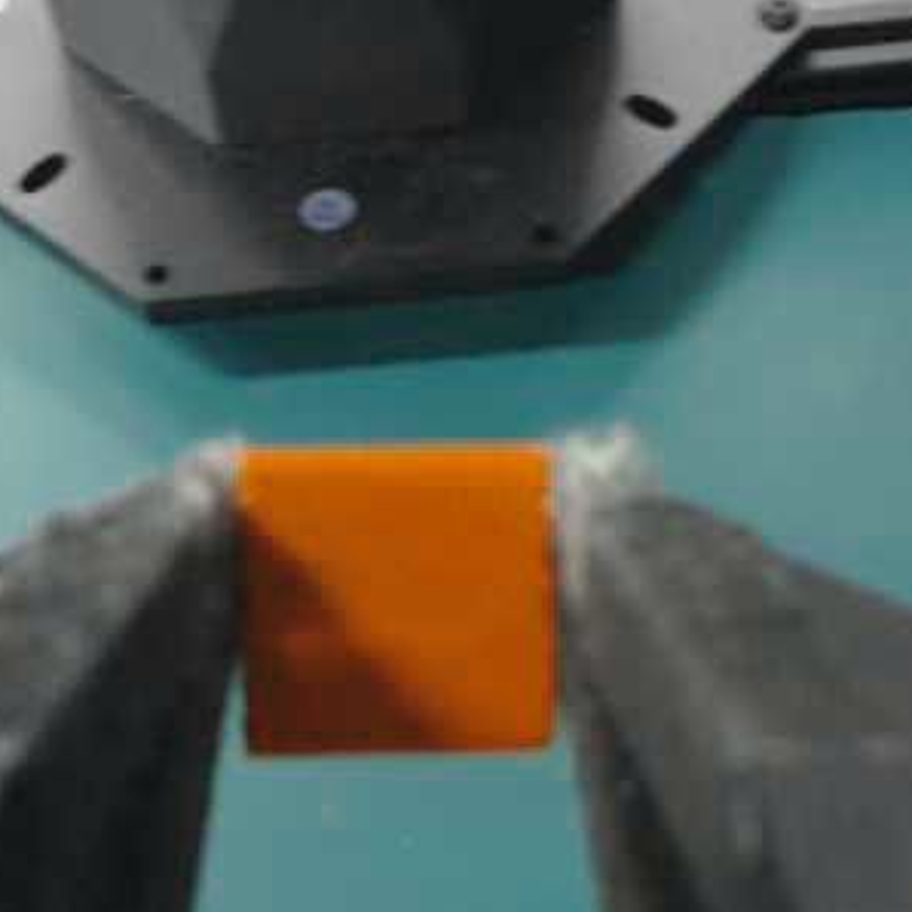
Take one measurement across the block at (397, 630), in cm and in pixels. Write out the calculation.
Physical size ≈ 2.5 cm
Edges: (394, 448), (400, 754)
Size in the image = √((400 - 394)² + (754 - 448)²) = 306 px
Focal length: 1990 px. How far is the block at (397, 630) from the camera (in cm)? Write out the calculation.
Distance = focal length × physical size / size in the image = 1990 × 2.5 / 306 = 16.3 cm
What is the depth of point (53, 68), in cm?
44.8
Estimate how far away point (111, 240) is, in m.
0.416
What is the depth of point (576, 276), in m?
0.423
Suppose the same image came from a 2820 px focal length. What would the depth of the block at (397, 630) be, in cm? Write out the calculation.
Distance = focal length × physical size / size in the image = 2820 × 2.5 / 306 = 23.0 cm
